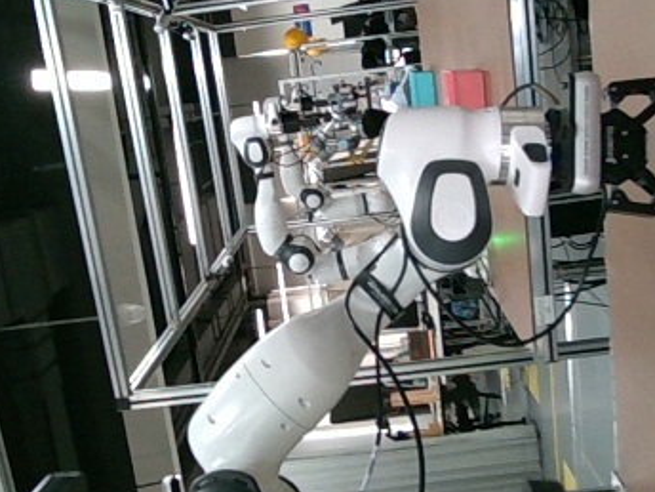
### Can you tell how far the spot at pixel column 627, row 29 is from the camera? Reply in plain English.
About 105.6 cm.

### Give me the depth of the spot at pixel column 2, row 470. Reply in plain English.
I'd estimate 139.7 cm.

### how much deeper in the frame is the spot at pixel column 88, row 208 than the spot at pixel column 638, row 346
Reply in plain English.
My estimate is 82.6 cm.

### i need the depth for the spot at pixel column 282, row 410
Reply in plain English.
Estimated at 76.5 cm.

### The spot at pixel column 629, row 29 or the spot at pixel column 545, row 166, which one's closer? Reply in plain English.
The spot at pixel column 545, row 166, I think.

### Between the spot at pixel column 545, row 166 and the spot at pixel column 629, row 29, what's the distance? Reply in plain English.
roughly 45.5 cm

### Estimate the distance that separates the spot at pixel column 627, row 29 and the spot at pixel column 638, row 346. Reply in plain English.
They're about 49.4 cm apart.

